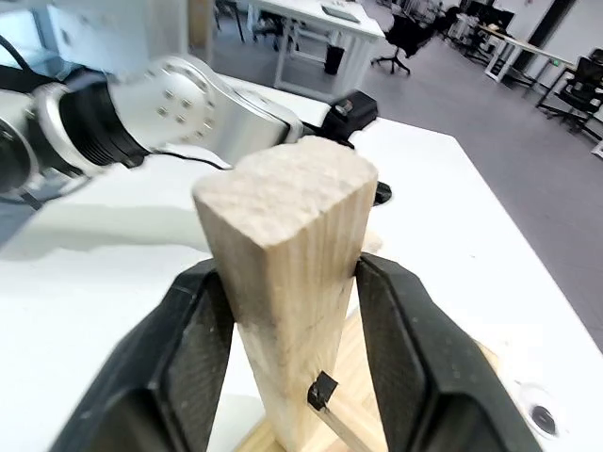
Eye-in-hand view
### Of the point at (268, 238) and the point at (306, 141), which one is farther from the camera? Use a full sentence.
Seen from the camera, of the point at (306, 141) and the point at (268, 238) the further one is the point at (306, 141).

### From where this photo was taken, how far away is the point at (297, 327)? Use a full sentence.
The distance between the camera and the point at (297, 327) comes out to 81 mm.

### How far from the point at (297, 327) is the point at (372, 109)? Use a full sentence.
The direct distance between the point at (372, 109) and the point at (297, 327) works out to 249 mm.

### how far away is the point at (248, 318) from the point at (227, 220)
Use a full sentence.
The direct distance between the point at (227, 220) and the point at (248, 318) works out to 34 mm.

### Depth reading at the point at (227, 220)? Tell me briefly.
The depth of the point at (227, 220) is 61 mm.

